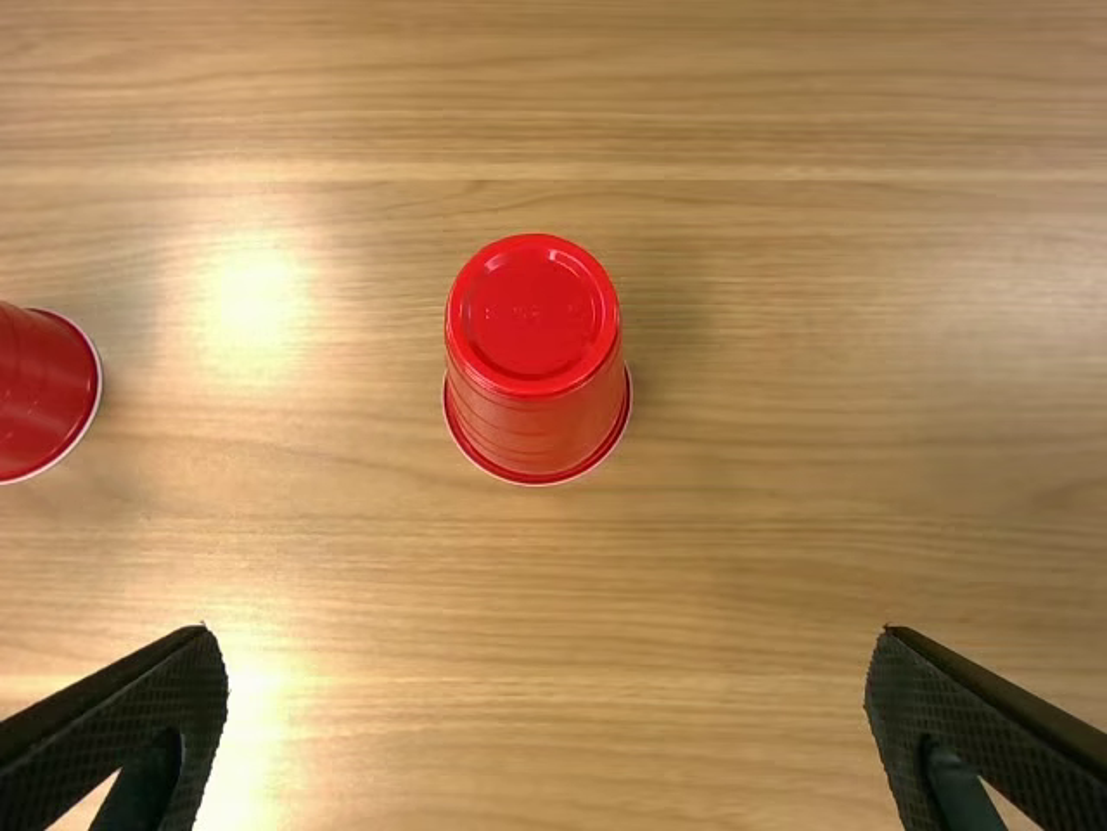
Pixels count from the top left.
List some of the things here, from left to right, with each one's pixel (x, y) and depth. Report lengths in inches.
- red plastic cup: [51, 371]; 12.8 in
- red plastic cup: [537, 390]; 9.2 in

